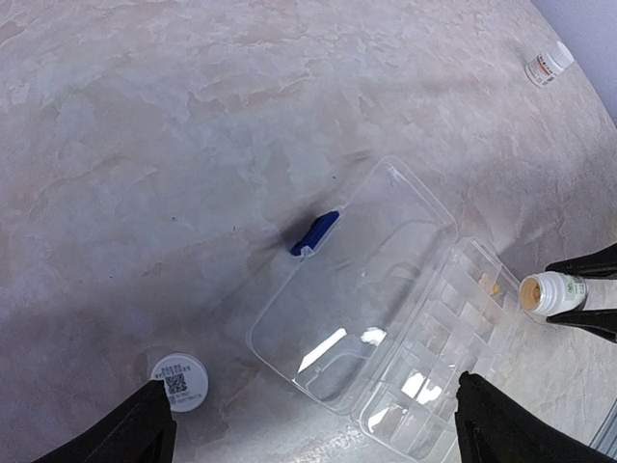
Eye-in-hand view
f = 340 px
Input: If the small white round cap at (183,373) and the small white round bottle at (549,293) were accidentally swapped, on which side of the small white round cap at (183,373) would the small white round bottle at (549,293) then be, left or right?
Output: left
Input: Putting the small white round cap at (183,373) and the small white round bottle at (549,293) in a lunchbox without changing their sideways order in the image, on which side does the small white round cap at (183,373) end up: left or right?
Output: left
